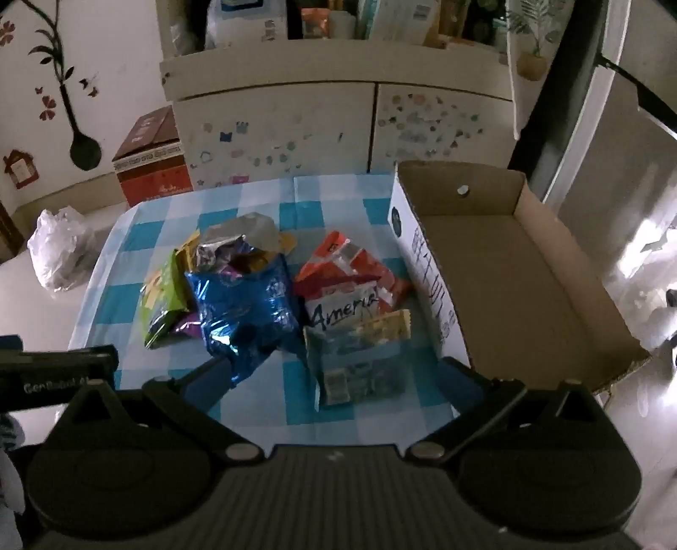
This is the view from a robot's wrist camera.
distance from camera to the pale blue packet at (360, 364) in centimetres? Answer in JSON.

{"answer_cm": 24.8}

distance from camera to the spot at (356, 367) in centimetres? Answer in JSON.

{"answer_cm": 24.7}

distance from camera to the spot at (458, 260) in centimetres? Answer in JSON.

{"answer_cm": 32.9}

